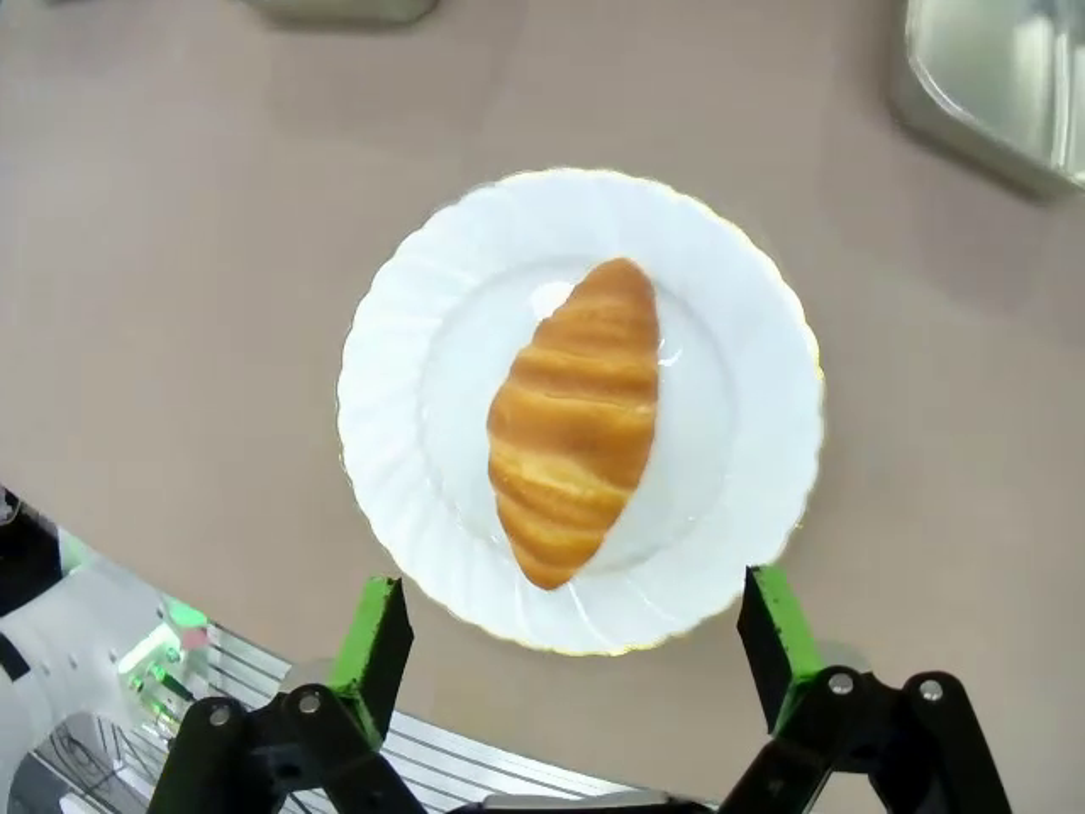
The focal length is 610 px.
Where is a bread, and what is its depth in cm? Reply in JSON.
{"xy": [575, 416], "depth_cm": 23.6}
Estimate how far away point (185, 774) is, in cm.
7.2
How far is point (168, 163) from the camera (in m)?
0.291
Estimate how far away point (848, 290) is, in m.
0.250
